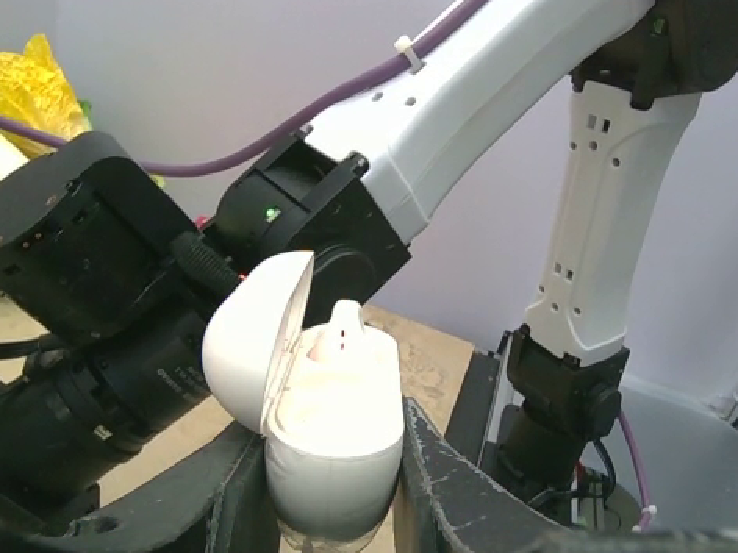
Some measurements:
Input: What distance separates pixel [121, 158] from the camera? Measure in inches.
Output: 8.6 inches
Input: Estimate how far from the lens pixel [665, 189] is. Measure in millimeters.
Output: 695 millimeters
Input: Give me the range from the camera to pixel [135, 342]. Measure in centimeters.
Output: 24.4 centimeters
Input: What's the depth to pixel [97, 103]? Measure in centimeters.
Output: 87.6 centimeters
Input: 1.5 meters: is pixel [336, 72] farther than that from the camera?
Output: no
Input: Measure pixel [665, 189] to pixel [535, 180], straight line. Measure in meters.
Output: 0.145 meters
